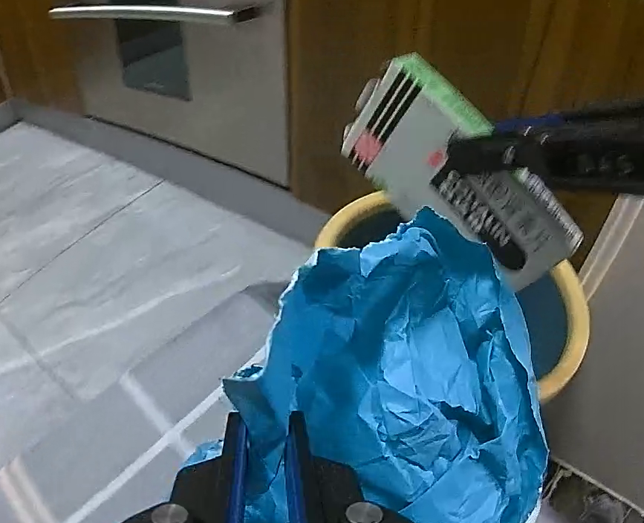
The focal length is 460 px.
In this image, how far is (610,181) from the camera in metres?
0.122

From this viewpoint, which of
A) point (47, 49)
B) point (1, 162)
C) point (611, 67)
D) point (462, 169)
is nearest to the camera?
point (462, 169)

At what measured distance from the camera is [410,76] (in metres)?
0.211

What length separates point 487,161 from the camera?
19.1cm

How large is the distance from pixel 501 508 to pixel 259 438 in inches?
3.72

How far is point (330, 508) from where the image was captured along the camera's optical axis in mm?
79

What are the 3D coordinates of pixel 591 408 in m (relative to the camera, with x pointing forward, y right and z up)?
(0.454, 0.326, -0.159)

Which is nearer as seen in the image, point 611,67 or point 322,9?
point 611,67

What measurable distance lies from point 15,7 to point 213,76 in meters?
0.712

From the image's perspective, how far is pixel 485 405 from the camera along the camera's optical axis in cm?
15.0

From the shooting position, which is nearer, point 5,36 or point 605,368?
point 605,368

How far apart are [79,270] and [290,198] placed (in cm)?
39.5

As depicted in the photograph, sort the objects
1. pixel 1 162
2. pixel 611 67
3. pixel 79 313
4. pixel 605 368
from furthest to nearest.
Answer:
pixel 1 162
pixel 79 313
pixel 605 368
pixel 611 67

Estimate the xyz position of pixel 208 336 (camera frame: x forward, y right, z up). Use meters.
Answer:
(0.368, -0.094, -0.061)

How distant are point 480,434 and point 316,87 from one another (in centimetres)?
52.2

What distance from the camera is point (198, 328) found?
37.3 cm

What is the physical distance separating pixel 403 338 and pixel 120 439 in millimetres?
248

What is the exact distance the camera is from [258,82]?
2.047ft

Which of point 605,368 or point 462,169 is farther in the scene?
point 605,368

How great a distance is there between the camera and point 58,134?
1.102m

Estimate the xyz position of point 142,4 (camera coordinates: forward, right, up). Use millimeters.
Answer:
(637, -278, 443)

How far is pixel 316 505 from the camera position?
0.079m

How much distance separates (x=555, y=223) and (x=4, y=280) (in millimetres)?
873
